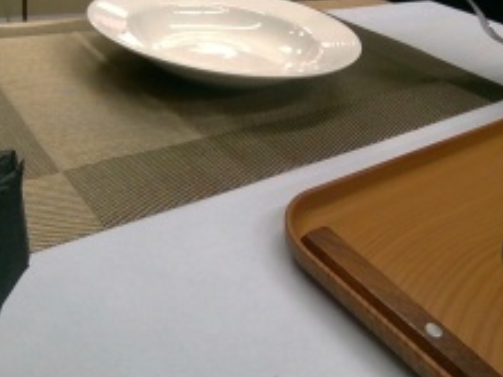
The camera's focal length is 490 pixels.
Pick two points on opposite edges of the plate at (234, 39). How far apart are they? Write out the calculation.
Actual size ≈ 19.7 cm
Opposite edges: (93, 22), (359, 52)
Apparent size = √((359 − 93)² + (52 − 22)²) = 268 px
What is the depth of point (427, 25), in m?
0.599
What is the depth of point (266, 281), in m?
0.203
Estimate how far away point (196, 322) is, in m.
0.182
